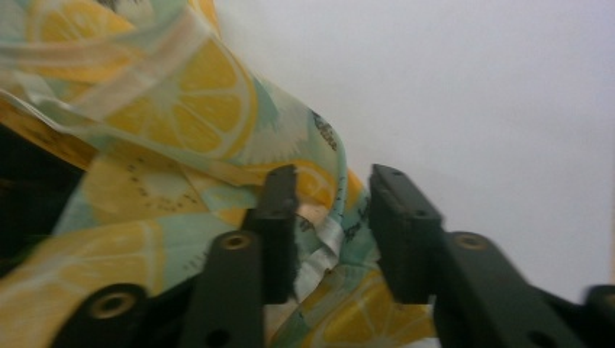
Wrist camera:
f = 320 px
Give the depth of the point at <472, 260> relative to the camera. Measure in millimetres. About 64 mm from the camera.
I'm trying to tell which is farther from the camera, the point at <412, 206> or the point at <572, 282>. The point at <572, 282> lies farther out.
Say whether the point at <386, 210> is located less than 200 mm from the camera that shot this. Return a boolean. true
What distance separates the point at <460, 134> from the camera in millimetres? I'd estimate 152 mm.
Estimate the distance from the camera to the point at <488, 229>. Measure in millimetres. 135 mm, roughly.
